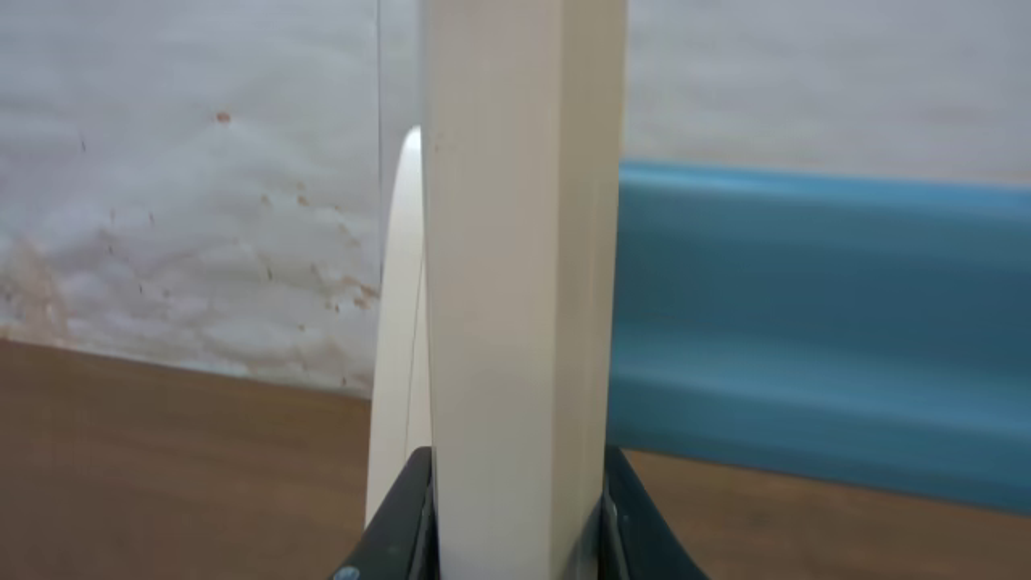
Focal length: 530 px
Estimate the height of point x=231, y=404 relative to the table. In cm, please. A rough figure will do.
It's 0 cm up.
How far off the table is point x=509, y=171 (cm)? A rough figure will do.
It's 28 cm up.
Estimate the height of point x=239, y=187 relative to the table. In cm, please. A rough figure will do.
It's 19 cm up.
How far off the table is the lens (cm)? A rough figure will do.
It's 29 cm up.
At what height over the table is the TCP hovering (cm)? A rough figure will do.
I'd estimate 22 cm.
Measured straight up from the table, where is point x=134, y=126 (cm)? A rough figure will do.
It's 23 cm up.
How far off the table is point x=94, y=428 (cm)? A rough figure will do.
It's 0 cm up.
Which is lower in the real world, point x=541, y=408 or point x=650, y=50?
Point x=541, y=408 is lower.
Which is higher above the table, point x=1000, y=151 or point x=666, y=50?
Point x=666, y=50 is higher.
